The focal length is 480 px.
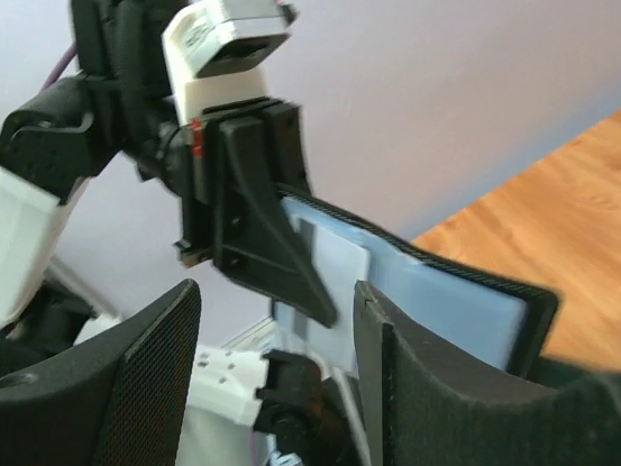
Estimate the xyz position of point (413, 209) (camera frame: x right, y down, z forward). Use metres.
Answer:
(0.169, -0.039, 0.799)

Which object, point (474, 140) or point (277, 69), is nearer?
point (277, 69)

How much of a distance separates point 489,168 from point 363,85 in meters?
0.253

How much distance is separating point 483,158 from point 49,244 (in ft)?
2.090

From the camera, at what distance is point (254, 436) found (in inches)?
26.28

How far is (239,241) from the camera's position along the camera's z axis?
0.285m

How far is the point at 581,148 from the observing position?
0.722 m

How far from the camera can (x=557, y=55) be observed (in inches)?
28.33

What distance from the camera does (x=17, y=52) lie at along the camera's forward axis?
1.948 feet

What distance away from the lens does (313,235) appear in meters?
0.258

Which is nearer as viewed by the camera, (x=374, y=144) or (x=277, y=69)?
(x=277, y=69)

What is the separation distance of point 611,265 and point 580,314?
0.074m

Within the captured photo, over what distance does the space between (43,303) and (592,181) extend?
0.693m

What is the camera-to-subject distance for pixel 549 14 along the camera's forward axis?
69.2 centimetres

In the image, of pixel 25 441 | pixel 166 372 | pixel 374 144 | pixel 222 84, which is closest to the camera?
pixel 25 441

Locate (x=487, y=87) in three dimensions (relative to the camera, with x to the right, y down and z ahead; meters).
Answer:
(0.265, -0.218, 0.726)

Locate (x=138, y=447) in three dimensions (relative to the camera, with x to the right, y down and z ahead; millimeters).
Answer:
(-31, 39, 87)

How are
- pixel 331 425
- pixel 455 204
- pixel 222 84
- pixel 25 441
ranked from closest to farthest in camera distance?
1. pixel 25 441
2. pixel 222 84
3. pixel 331 425
4. pixel 455 204

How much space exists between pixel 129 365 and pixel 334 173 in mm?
681

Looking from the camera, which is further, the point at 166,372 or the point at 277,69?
the point at 277,69

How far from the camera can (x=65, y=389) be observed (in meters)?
0.066

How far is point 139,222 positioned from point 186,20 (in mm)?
547

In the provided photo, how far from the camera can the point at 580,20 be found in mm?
702
